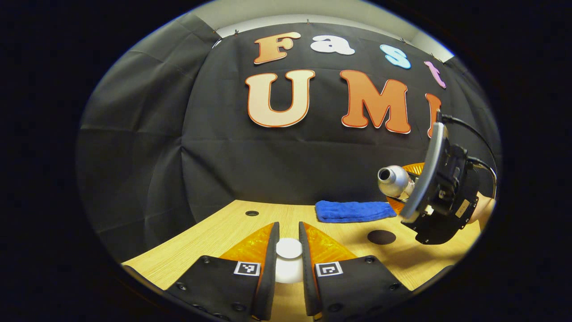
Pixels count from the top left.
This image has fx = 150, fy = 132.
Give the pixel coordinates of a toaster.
I don't see any toaster in this image.

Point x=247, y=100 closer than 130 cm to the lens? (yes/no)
yes

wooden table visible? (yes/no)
yes

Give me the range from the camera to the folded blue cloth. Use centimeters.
About 50.8 cm from the camera.

